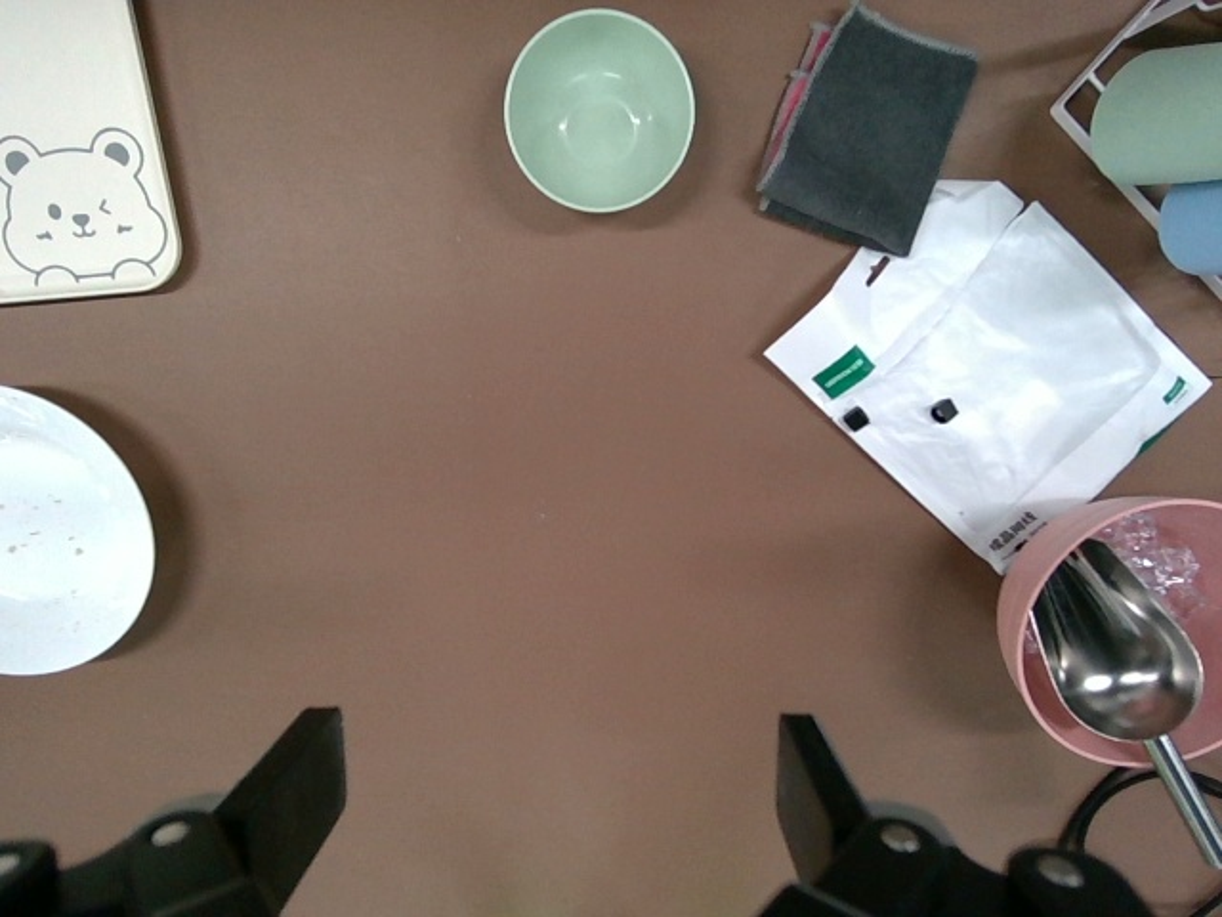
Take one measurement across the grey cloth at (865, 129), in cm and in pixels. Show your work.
Real size ~ 10.8 cm
Edges: (799, 104), (942, 159)
Size in the image = sqrt((942 - 799)**2 + (159 - 104)**2) = 153 px
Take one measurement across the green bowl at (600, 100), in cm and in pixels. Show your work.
Real size ~ 12.1 cm
Edges: (505, 110), (694, 110)
Size in the image = 694 - 505 = 189 px
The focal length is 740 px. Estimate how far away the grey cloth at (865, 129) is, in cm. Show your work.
Depth = focal length * real size / size in the image = 740 * 10.8 / 153 = 52.2 cm
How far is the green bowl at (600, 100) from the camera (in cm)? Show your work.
Depth = focal length * real size / size in the image = 740 * 12.1 / 189 = 47.4 cm
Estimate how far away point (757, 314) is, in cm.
54.8
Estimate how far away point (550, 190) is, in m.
0.490
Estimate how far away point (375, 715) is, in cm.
61.2
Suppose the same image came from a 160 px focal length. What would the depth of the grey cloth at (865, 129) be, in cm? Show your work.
Depth = focal length * real size / size in the image = 160 * 10.8 / 153 = 11.3 cm
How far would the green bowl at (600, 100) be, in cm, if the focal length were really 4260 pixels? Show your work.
Depth = focal length * real size / size in the image = 4260 * 12.1 / 189 = 272.7 cm
